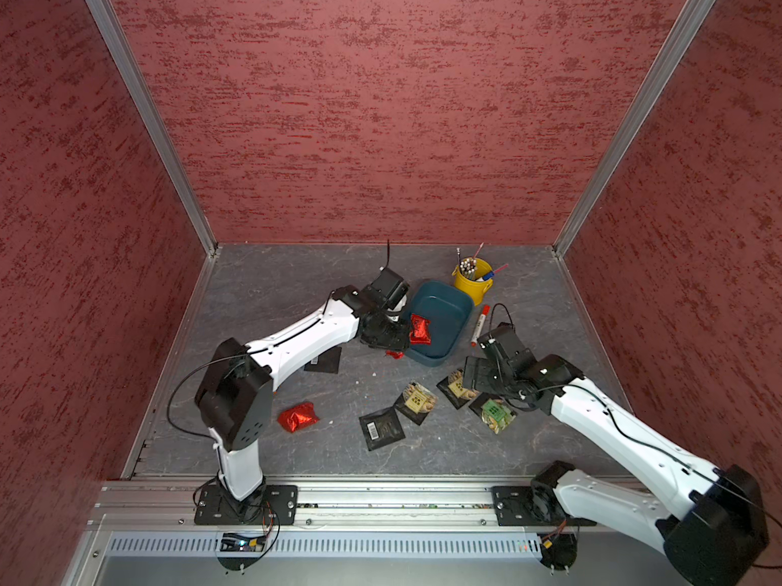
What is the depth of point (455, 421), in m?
0.871
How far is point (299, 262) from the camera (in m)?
1.191
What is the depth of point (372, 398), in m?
0.905
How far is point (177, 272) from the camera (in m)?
1.069
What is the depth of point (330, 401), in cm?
90.1
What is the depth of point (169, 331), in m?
1.036
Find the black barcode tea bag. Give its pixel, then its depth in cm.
(381, 427), 85.8 cm
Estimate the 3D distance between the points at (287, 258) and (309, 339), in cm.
70.4
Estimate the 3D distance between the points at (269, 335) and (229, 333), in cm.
56.6
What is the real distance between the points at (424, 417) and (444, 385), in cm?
9.8
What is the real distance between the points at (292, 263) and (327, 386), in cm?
44.6
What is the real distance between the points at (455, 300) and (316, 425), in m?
0.509
